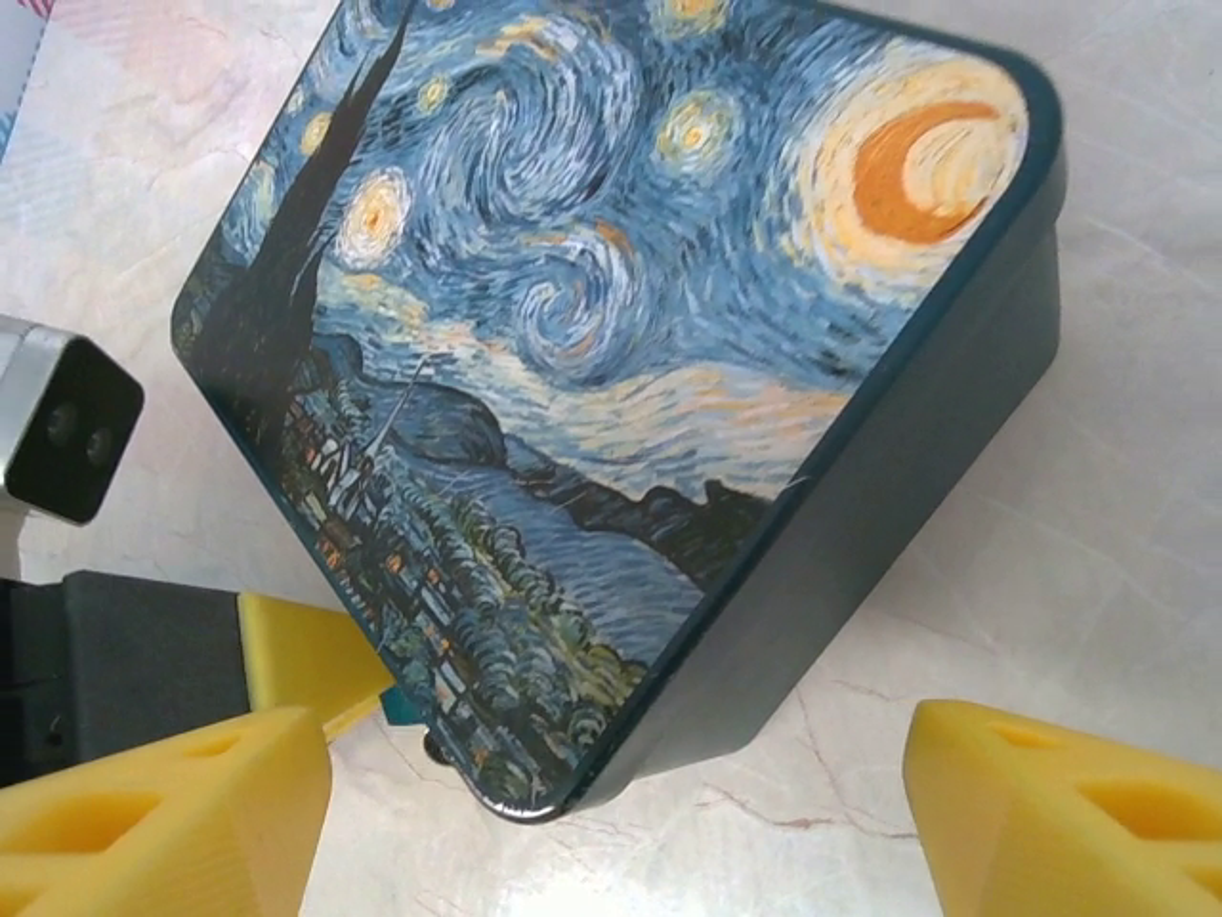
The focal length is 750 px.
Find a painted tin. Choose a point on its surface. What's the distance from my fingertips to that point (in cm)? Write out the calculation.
Where the fingertips would meet: pixel (614, 744), depth: about 9.3 cm
Painted tin: pixel (631, 344), depth: about 11.7 cm
Forward = object depth - fingertip depth = 11.7 - 9.3 = 2.4 cm
Right of the fingertips: about 0.3 cm
Down from the fingertips: about -5.3 cm
Straight-line distance = sqrt(forward^2 + right^2 + down^2) = sqrt(2.4^2 + 0.3^2 + (-5.3)^2) = 5.8 cm
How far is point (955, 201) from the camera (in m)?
0.095
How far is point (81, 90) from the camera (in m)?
0.493
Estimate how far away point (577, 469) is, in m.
0.118
